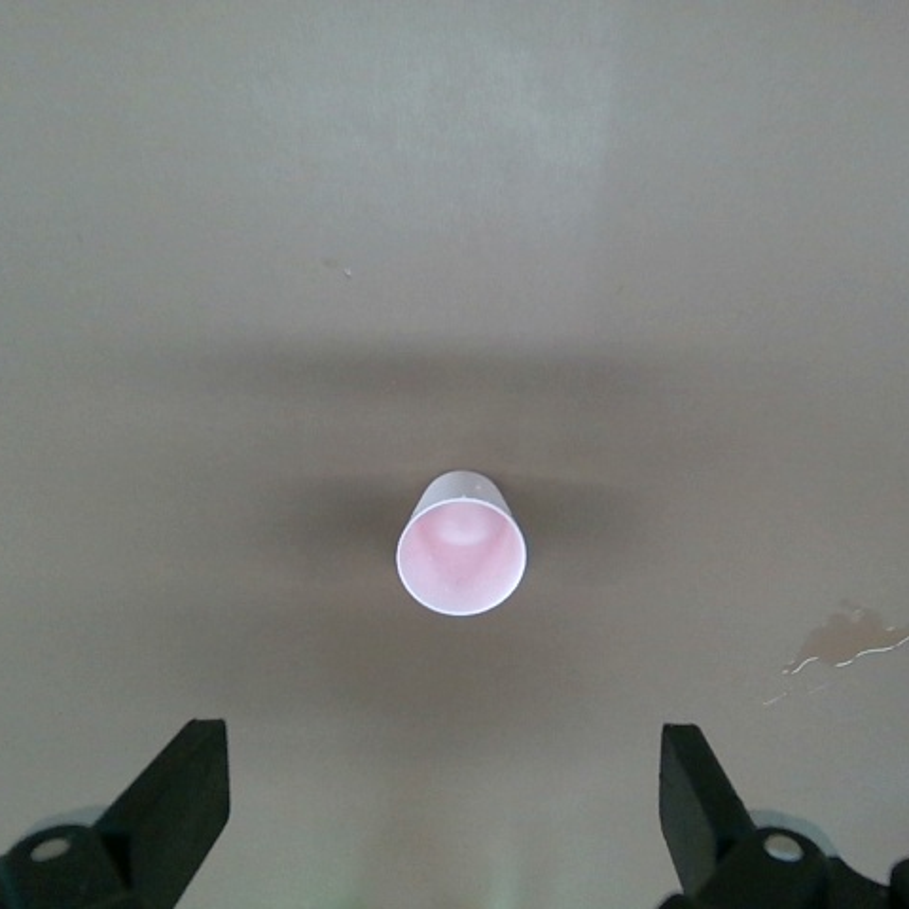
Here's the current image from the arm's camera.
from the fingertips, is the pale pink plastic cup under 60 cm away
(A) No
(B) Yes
B
